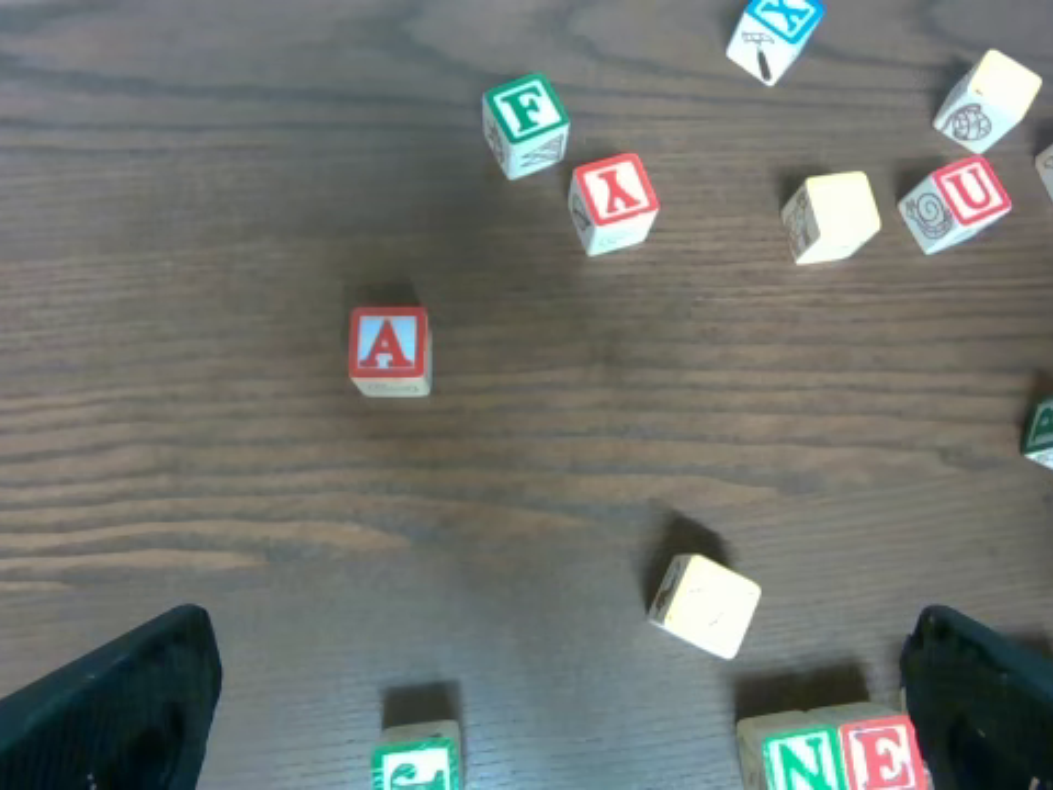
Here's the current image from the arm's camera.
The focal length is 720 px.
true width of the block seen at 992,97 (cm): 3.4
the pale cube seen at 830,218 depth estimate (cm): 31.6
the block seen at 992,97–the pale cube seen at 830,218 distance (cm): 11.3
